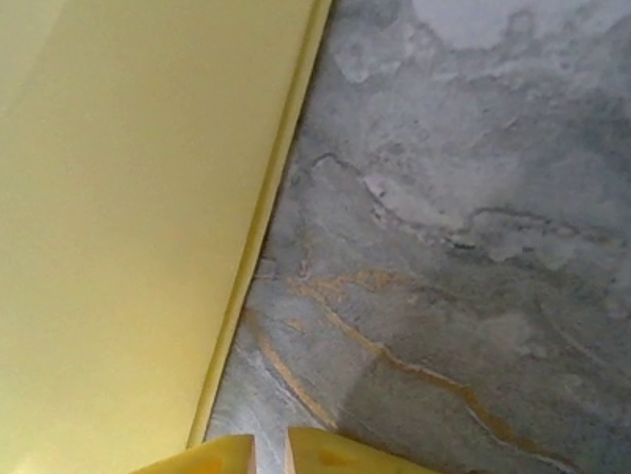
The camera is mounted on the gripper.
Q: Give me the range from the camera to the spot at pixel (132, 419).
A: 11.0 cm
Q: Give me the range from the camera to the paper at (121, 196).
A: 9.5 cm
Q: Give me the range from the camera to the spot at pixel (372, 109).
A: 7.2 cm
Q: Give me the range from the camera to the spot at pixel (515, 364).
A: 7.1 cm
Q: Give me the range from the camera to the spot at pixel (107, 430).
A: 11.2 cm
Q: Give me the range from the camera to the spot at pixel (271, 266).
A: 9.0 cm
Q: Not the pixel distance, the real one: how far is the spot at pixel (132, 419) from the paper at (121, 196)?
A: 4.2 cm
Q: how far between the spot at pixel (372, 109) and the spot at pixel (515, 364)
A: 3.3 cm
